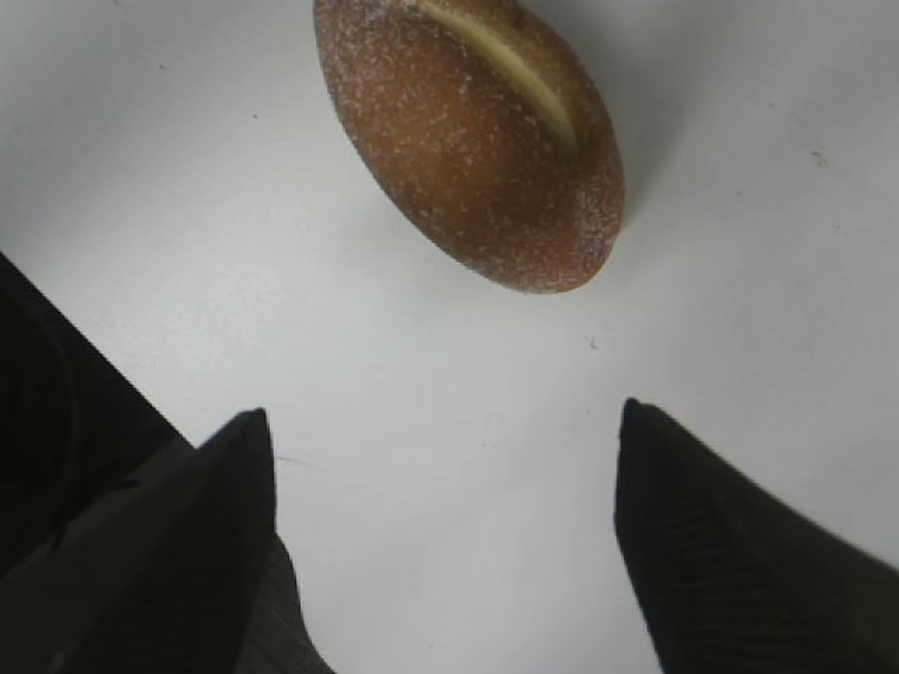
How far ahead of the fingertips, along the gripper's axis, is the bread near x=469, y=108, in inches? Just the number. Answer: 3
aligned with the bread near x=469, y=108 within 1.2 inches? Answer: No.
